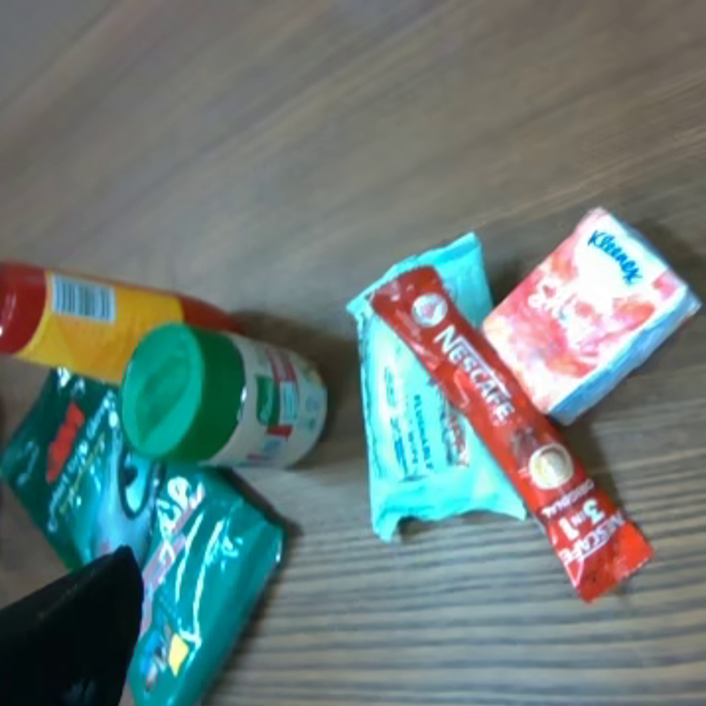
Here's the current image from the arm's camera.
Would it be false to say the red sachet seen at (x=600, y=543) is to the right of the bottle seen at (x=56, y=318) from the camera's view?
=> no
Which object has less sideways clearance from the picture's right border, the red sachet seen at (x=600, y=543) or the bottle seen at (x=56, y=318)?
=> the red sachet
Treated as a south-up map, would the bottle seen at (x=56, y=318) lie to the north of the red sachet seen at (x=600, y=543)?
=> no
